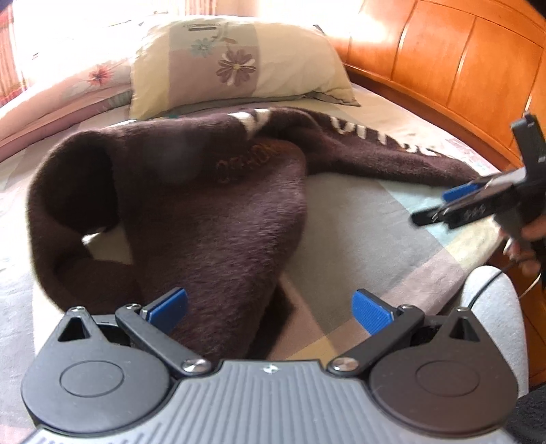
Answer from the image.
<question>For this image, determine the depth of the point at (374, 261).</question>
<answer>approx. 29.1 cm</answer>
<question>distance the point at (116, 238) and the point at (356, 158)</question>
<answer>approx. 39.5 cm</answer>
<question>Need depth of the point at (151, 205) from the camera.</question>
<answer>approx. 26.1 cm</answer>
